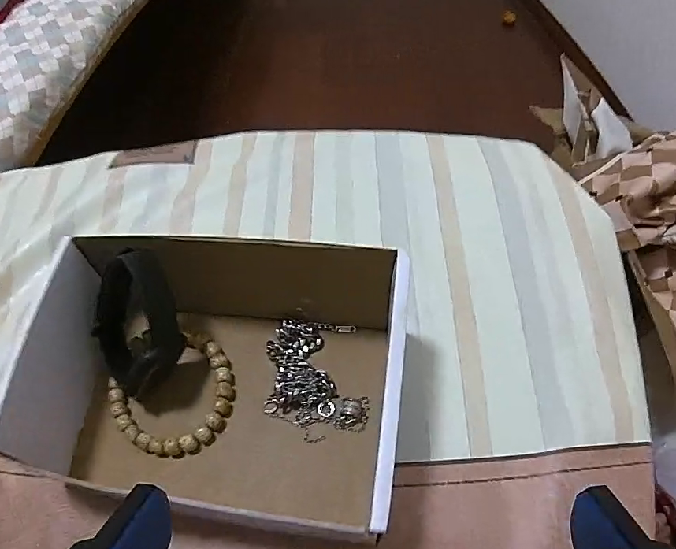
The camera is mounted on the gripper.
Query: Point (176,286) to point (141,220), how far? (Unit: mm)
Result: Around 100 mm.
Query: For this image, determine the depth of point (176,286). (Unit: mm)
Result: Around 255 mm.
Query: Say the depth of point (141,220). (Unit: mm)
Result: Around 327 mm.
